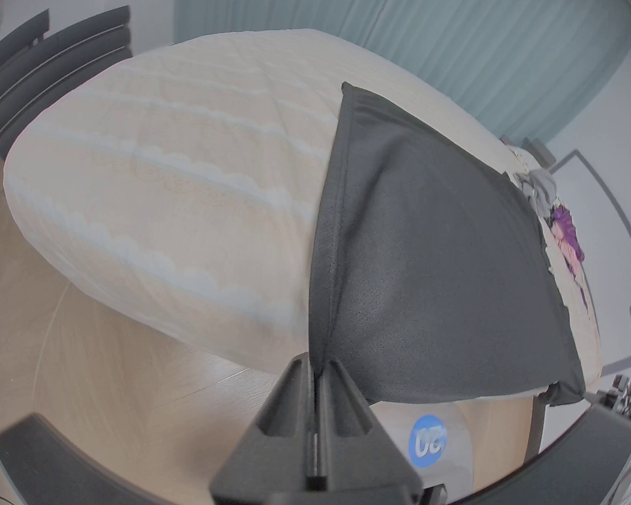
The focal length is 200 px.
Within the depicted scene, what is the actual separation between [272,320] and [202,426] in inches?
19.43

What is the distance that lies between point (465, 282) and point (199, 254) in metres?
0.22

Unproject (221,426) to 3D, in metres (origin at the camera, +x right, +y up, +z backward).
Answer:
(-0.224, -0.412, -0.359)

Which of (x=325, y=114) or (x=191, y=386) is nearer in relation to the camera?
(x=325, y=114)

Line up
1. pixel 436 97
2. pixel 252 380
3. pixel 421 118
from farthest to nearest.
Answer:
1. pixel 436 97
2. pixel 252 380
3. pixel 421 118

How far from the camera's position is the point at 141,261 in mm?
105

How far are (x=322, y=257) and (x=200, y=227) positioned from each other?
0.08 metres

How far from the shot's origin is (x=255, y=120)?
179 millimetres

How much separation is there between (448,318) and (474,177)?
23.0 centimetres

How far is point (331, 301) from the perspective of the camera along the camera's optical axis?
116 mm

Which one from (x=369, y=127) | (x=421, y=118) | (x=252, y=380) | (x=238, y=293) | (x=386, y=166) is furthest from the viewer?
(x=252, y=380)

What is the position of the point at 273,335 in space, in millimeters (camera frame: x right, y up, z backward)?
(-26, -52, -121)

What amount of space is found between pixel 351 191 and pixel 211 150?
12.1cm

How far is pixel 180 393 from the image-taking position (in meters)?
0.36

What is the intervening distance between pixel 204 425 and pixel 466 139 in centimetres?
102.4

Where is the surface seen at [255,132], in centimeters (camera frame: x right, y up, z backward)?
(-5.6, 11.3, -17.1)

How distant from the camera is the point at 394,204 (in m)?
0.17

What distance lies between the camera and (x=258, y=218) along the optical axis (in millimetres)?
135

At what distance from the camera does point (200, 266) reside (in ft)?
0.37

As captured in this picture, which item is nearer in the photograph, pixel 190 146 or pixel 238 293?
pixel 238 293

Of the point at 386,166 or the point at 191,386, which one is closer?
the point at 386,166

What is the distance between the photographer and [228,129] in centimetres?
16.3

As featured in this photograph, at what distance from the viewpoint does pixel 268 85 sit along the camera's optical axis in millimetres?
227
